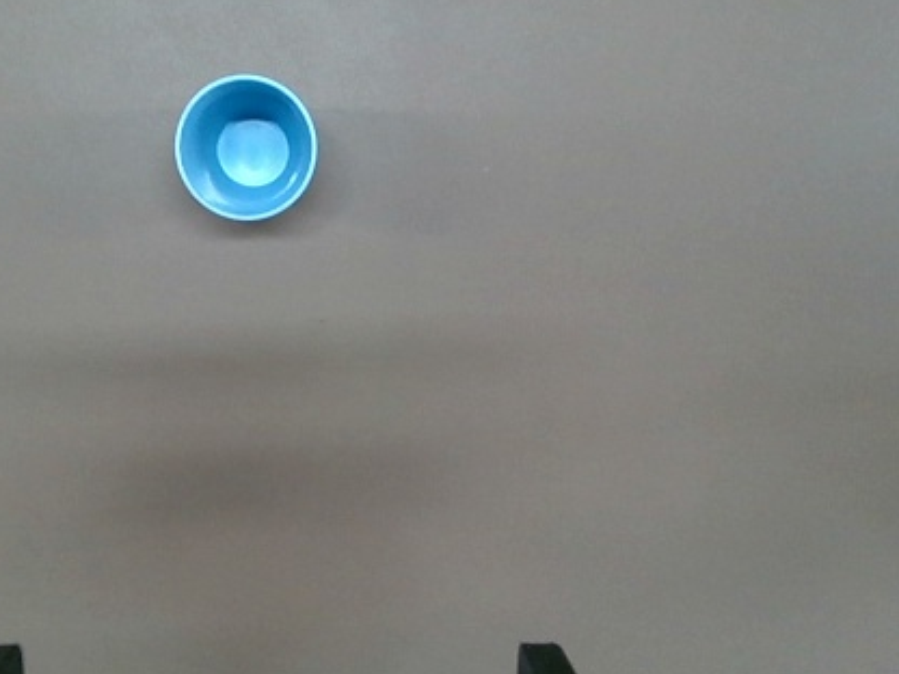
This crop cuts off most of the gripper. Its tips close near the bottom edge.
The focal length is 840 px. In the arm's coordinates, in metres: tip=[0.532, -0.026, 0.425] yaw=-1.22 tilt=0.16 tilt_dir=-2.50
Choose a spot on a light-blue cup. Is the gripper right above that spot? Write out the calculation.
Light-blue cup: pixel (245, 132)
Going straight down, the gripper lands at: (281, 284)
Offset right in the image ≈ -0.019 m
Offset up in the image ≈ 0.104 m
Image right, in the arm's axes = (cos(yaw), sin(yaw)) = (cos(-1.22), sin(-1.22)) = (0.344, -0.939)
Image up, in the arm's axes = (-sin(yaw), cos(yaw)) = (0.939, 0.344)
Move = offset right × image right + offset up × image up = -0.019 × (0.344, -0.939) + 0.104 × (0.939, 0.344) = (0.091, 0.054) m
Goal = tip + move = (0.532, -0.026) + (0.091, 0.054) = (0.623, 0.028) m
Distance to move = √(0.091² + 0.054²) = 0.106 m
Lined up (within 0.02 m)? 0.106 ≥ 0.02, so no
